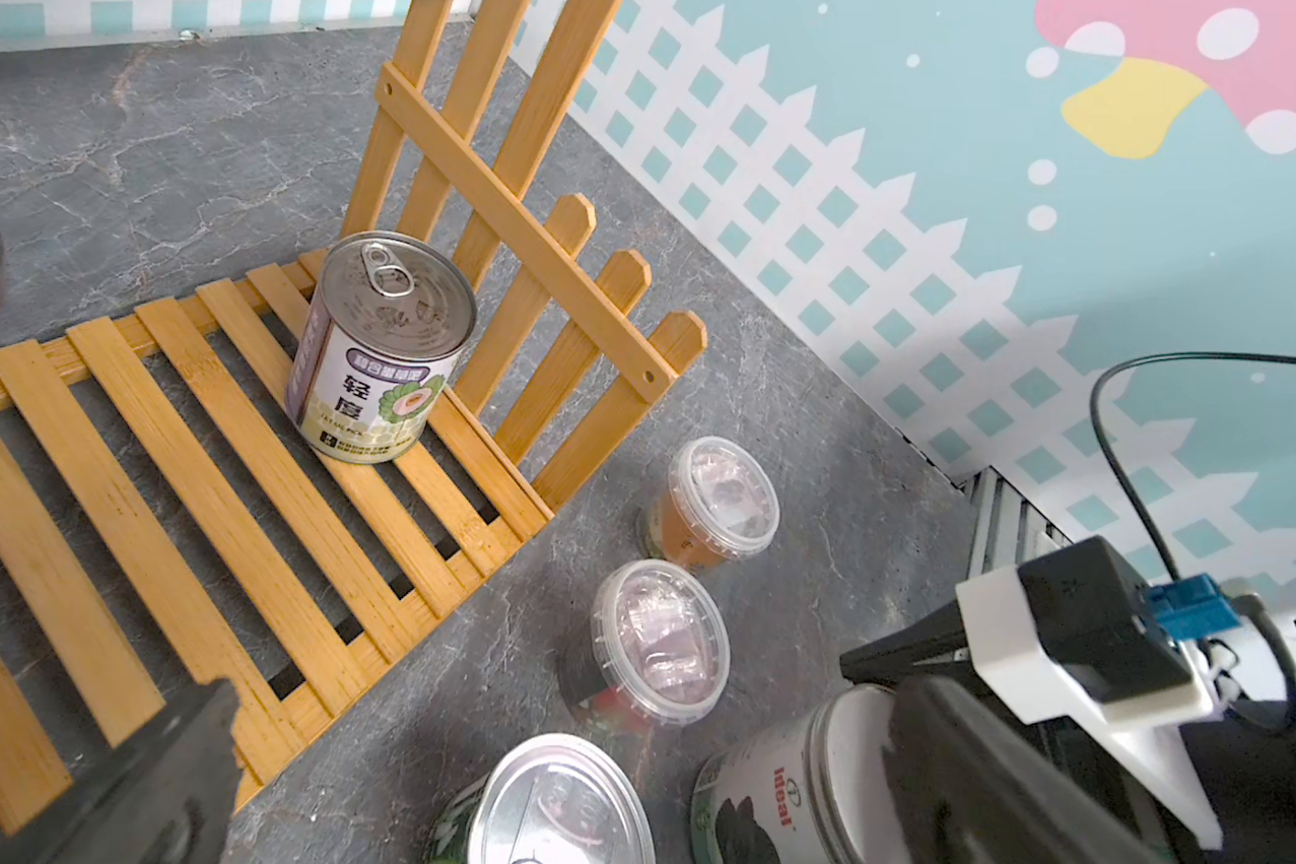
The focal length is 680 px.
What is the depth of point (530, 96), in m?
0.303
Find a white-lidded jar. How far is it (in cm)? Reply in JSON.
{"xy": [643, 667], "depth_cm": 30.7}
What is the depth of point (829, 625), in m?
0.457
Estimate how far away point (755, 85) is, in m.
0.688
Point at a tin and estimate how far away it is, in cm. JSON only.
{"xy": [394, 307], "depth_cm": 31.2}
